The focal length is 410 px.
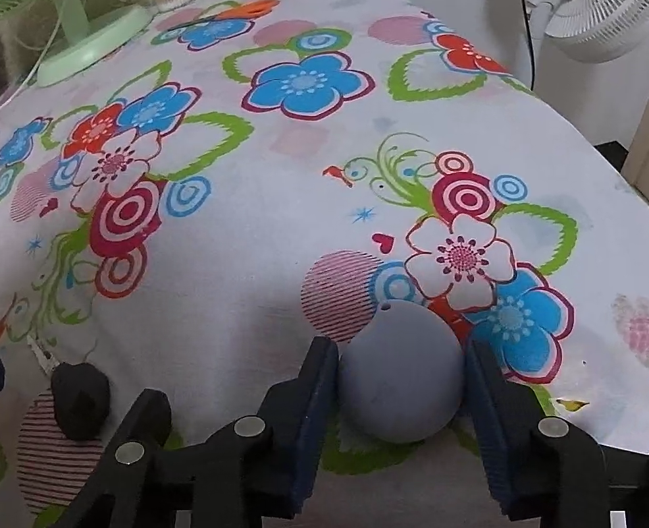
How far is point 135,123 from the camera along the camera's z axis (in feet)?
0.816

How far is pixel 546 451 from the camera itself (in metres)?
0.065

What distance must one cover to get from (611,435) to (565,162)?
0.128m

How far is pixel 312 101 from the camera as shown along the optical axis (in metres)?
0.221

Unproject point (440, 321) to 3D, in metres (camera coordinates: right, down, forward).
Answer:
(0.035, 0.018, 0.120)

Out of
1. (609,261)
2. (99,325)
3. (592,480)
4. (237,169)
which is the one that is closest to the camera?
(592,480)

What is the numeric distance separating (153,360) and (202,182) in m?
0.092

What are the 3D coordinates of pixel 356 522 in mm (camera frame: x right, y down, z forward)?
(6, 74, 100)

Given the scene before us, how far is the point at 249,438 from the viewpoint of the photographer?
0.078m

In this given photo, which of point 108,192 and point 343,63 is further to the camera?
point 343,63

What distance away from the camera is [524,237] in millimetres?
144

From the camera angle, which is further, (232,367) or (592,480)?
(232,367)

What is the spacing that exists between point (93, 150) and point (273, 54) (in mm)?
147

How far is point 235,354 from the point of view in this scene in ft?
0.454

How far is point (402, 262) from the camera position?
14.7 centimetres

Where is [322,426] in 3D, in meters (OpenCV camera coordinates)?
(-0.002, 0.040, 0.096)

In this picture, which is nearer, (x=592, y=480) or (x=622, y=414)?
(x=592, y=480)

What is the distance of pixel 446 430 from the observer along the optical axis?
111mm

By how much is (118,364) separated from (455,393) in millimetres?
125

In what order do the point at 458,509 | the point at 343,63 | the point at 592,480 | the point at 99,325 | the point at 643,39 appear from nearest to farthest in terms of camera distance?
the point at 592,480 → the point at 458,509 → the point at 99,325 → the point at 343,63 → the point at 643,39

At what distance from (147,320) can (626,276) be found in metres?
0.191

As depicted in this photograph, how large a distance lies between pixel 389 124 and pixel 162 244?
0.412 feet

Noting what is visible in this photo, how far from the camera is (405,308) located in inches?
4.88
